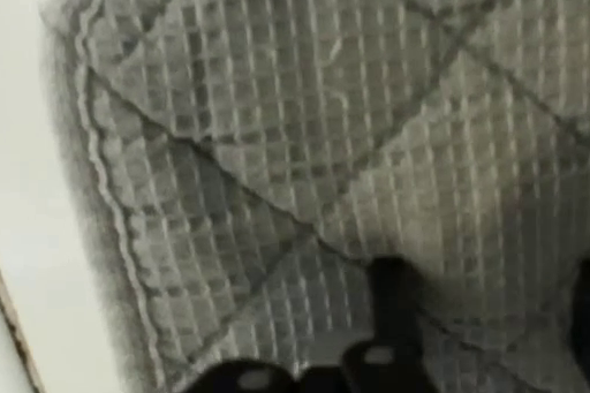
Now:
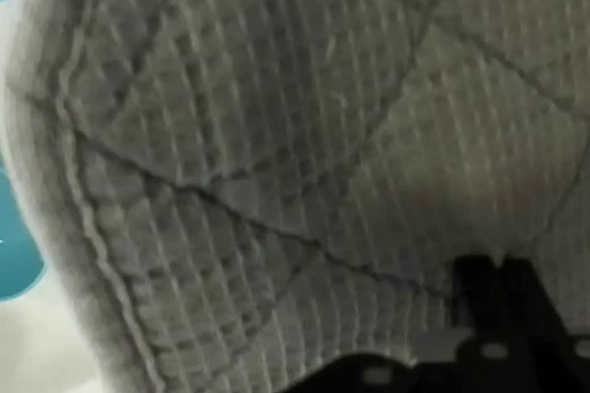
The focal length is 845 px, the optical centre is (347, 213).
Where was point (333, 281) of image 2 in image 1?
moved
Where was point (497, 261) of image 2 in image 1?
moved
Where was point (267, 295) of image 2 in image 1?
moved
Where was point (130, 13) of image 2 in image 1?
moved
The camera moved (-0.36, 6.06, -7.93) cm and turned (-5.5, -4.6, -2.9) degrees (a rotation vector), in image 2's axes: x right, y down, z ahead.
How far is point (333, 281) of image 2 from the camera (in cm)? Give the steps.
Match in image 1: it moved, so can't triangulate
Depth: about 15.6 cm
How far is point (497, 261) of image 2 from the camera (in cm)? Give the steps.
Match in image 1: it moved, so can't triangulate
Depth: about 16.6 cm
